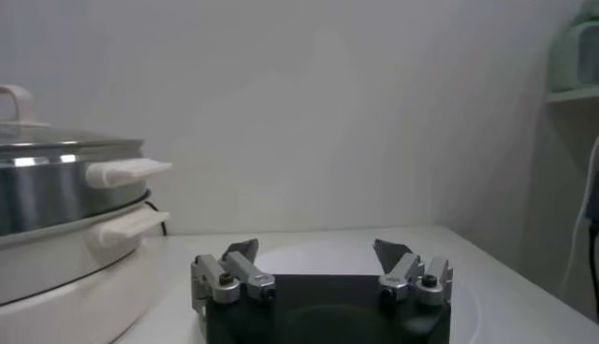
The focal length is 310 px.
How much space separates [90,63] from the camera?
0.64 m

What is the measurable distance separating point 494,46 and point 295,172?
482 millimetres

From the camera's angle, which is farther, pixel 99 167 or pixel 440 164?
pixel 440 164

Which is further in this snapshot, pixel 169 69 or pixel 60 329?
pixel 169 69

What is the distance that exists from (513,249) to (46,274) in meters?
0.82

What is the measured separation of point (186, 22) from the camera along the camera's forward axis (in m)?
0.62

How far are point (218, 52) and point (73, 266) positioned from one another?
1.595ft

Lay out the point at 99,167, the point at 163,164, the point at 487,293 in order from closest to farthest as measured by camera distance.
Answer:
the point at 99,167 < the point at 163,164 < the point at 487,293

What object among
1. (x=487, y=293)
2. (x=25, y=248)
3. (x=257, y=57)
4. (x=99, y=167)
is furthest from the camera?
(x=257, y=57)

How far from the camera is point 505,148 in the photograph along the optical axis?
0.65 metres

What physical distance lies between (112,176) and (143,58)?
17.72 inches

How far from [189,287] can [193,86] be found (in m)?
0.41

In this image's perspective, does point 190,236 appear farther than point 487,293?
Yes

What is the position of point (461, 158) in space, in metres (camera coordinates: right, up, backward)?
(0.341, 0.032, -0.655)

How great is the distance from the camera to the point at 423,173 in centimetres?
66.0

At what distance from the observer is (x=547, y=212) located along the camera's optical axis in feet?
2.22

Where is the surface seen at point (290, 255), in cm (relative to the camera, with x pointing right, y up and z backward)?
(-2.0, -12.9, -48.2)

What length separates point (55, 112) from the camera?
0.66 m

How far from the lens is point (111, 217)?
0.31 m

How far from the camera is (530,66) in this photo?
2.053 feet

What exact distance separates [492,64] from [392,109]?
0.730 feet

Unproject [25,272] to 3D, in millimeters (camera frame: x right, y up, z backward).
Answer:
(-235, -84, -258)

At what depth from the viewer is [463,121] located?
642 millimetres
